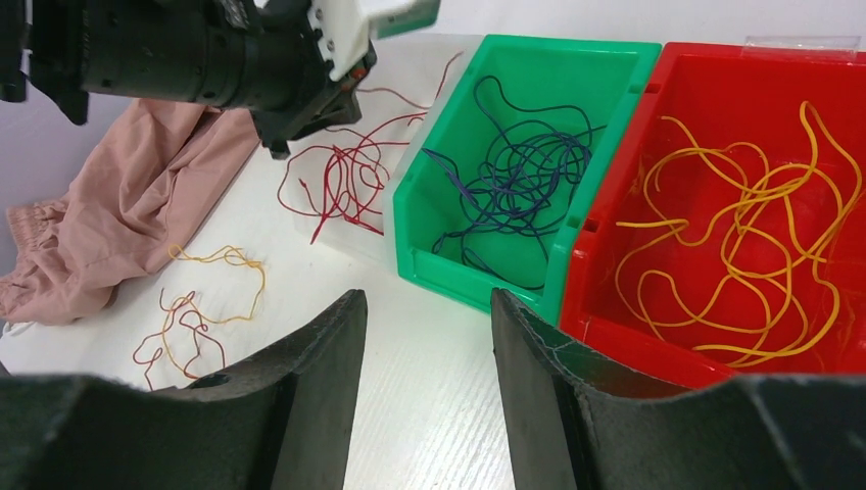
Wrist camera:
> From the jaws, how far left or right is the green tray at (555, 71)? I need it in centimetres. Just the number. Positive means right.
8.7
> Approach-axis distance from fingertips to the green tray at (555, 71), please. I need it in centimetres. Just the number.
20.4
